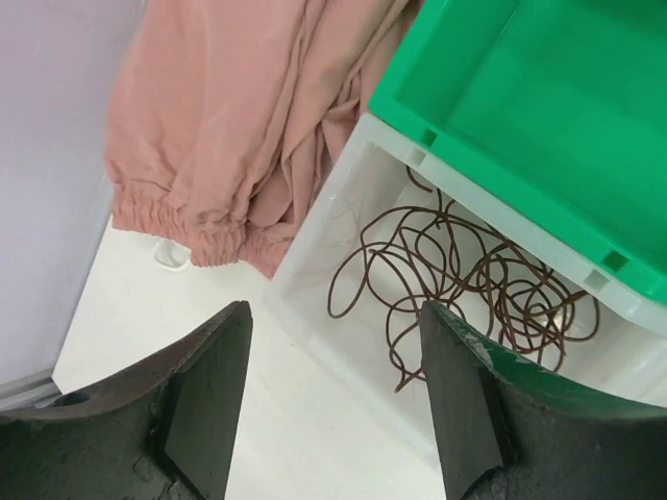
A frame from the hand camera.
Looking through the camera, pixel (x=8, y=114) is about 35.2 centimeters away.
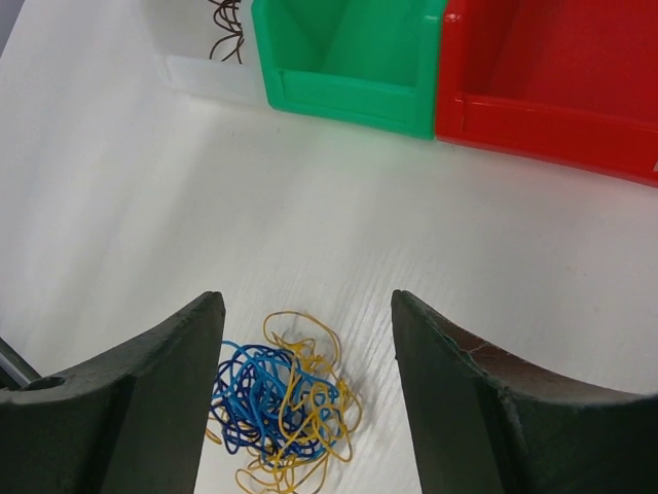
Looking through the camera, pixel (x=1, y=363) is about 42.4 centimeters away.
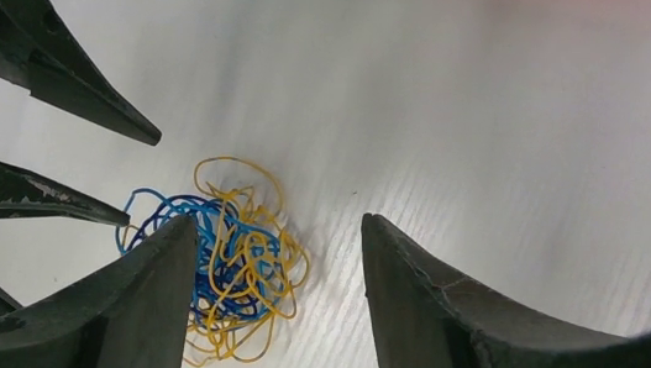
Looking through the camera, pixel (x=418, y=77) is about 26.4 centimeters away.
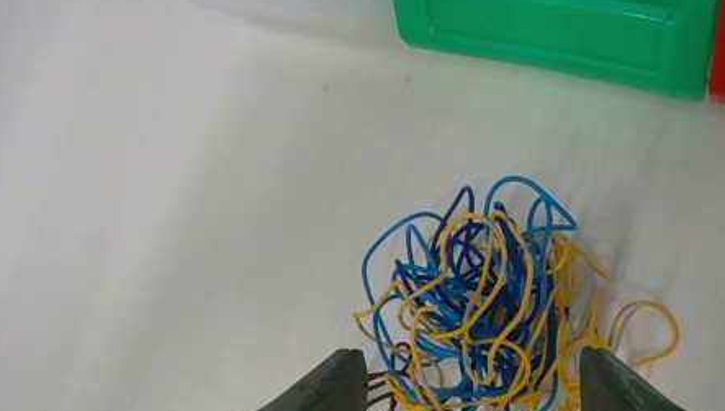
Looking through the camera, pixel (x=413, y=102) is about 31.5 centimeters away.
